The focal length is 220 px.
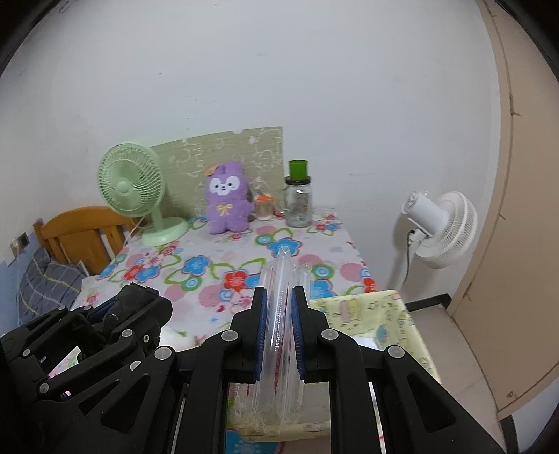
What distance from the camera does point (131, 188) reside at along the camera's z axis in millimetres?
447

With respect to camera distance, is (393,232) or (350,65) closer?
(350,65)

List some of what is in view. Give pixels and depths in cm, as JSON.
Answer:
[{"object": "white floor fan", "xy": [440, 227], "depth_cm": 56.0}, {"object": "yellow patterned fabric box", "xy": [377, 314], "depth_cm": 26.1}]

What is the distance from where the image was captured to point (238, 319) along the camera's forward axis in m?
0.092

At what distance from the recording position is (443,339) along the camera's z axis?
0.891 meters

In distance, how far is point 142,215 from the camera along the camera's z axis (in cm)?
53.0

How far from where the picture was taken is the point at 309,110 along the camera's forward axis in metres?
0.574

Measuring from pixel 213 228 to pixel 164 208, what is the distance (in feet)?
0.900

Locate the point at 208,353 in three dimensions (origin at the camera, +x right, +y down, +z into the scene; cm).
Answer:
(-2.5, 4.1, 6.7)

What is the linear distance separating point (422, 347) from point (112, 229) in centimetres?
102.2

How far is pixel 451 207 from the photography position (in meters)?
0.544

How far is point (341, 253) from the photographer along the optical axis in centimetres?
49.7

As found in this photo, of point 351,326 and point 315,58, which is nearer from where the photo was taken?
point 351,326

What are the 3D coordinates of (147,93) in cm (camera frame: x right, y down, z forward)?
(-43.9, -49.1, 50.0)

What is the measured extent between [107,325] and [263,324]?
9.1cm

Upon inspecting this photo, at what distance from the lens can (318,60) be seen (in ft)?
1.584

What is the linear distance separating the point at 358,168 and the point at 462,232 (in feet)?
1.329

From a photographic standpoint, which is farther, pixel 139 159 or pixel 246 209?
pixel 246 209
